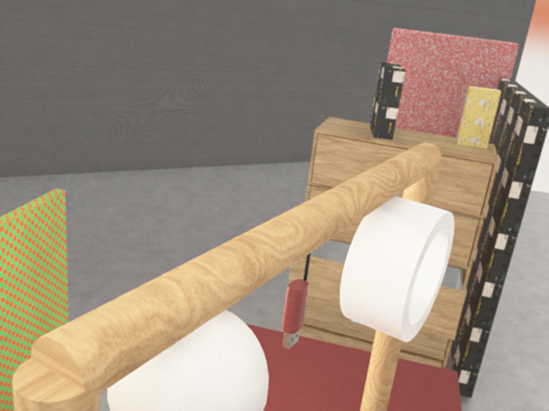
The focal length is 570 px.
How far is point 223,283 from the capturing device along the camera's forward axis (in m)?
0.24

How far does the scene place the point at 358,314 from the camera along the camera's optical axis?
41.7 cm

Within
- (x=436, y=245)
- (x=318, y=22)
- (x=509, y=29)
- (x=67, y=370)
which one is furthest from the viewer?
(x=509, y=29)

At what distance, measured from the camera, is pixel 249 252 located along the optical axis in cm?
26.5

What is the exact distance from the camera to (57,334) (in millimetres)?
188

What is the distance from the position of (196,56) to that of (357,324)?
7.791 ft

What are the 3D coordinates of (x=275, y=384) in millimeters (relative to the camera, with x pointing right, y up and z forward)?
(2, -293, 933)

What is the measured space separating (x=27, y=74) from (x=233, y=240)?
3357 mm

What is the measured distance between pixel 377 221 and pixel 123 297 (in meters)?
0.23

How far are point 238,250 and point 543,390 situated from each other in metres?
2.09

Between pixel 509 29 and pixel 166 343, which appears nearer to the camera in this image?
pixel 166 343

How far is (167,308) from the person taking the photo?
217 millimetres

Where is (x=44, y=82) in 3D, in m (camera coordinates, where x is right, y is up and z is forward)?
(-1.331, 0.711, 3.293)

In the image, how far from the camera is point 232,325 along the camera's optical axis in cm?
25.0

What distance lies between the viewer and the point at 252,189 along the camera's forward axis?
364.4 cm

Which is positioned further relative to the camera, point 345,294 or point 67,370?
point 345,294

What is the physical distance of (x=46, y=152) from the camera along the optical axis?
3444mm
